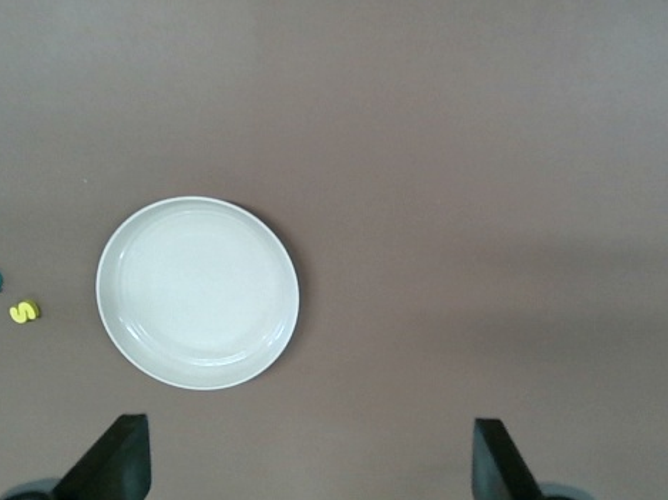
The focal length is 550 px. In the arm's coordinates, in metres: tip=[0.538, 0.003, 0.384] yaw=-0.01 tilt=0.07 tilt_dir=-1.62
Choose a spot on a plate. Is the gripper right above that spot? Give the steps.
Plate: at (195, 277)
Going straight down, the gripper lands at: (338, 216)
Offset right in the picture ≈ -0.145 m
Offset up in the picture ≈ -0.060 m
Picture right, in the arm's axes = (cos(yaw), sin(yaw)) = (cos(-0.01), sin(-0.01)) = (1.000, -0.010)
Picture up, in the arm's axes = (-sin(yaw), cos(yaw)) = (0.010, 1.000)
Move = offset right × picture right + offset up × picture up = -0.145 × (1.000, -0.010) + (-0.060) × (0.010, 1.000) = (-0.146, -0.059) m
New position = tip + move = (0.538, 0.003) + (-0.146, -0.059) = (0.392, -0.056) m
Length of the move = √((-0.146)² + (-0.059)²) = 0.157 m
Lined up (within 0.02 m)? 0.157 ≥ 0.02, so no
